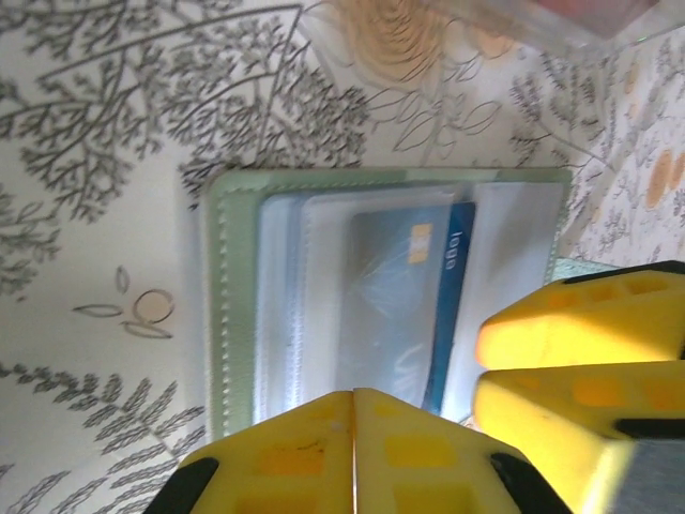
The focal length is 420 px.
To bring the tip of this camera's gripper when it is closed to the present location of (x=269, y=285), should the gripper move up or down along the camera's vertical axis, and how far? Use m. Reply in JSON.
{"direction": "up", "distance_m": 0.028}

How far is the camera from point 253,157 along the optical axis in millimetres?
88

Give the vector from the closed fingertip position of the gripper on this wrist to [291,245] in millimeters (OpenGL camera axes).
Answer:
(-15, 37, -6)

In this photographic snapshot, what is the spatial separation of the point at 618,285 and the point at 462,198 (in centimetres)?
5.6

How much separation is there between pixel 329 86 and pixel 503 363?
0.341 ft

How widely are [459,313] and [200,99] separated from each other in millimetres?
112

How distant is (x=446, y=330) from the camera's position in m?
0.15

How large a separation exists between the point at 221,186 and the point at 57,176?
28mm

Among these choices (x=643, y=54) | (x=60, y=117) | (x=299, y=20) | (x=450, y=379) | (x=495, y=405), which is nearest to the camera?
(x=60, y=117)

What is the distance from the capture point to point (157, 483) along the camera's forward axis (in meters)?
0.10

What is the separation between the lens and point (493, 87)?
133 mm

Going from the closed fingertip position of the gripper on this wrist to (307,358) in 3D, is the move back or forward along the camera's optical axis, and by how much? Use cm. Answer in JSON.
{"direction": "forward", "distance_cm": 1.8}

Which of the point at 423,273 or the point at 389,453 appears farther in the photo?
the point at 423,273

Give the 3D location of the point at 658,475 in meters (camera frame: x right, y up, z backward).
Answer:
(0.060, -0.042, -0.079)

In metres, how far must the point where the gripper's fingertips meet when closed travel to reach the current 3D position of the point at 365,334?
0.03

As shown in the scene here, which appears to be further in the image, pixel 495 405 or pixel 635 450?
pixel 495 405

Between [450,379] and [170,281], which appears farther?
[450,379]

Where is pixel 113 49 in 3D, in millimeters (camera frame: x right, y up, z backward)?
(-38, 34, -67)

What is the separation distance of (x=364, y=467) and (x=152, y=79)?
73mm

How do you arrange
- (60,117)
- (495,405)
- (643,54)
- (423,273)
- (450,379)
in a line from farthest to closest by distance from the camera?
(643,54), (450,379), (423,273), (495,405), (60,117)

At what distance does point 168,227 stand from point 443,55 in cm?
8.6

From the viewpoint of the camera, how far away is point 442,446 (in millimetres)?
69

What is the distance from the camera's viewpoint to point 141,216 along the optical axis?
77mm

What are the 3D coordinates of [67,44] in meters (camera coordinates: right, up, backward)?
(-0.043, 0.033, -0.063)

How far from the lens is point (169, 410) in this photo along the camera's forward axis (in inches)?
3.62

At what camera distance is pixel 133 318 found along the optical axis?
0.267 feet

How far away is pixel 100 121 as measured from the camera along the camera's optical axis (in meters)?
0.07
